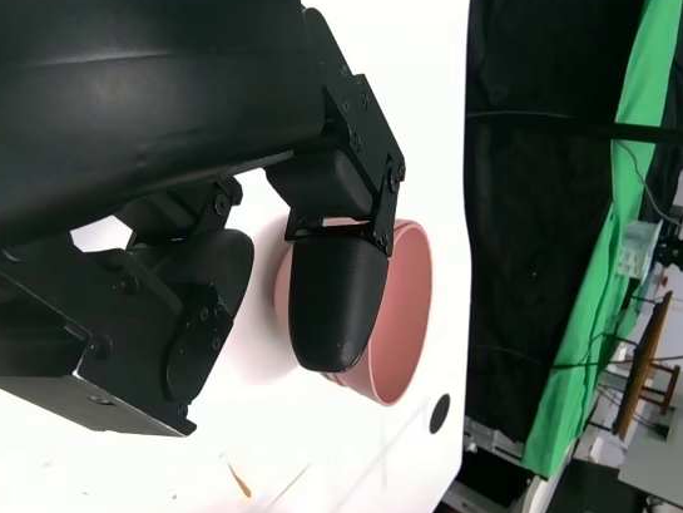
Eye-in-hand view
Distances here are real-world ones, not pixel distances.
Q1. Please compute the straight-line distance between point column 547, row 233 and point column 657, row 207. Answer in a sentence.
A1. The distance from point column 547, row 233 to point column 657, row 207 is 441 mm.

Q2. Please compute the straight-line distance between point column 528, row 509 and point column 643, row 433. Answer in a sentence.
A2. The distance from point column 528, row 509 to point column 643, row 433 is 485 mm.

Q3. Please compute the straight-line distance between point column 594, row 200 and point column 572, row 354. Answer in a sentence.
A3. The distance from point column 594, row 200 to point column 572, row 354 is 326 mm.

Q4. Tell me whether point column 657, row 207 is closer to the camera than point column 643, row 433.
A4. yes

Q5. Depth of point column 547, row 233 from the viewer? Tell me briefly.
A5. The camera depth at point column 547, row 233 is 885 mm.

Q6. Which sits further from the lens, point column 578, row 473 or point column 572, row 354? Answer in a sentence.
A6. Of point column 572, row 354 and point column 578, row 473, the more remote from the camera is point column 578, row 473.

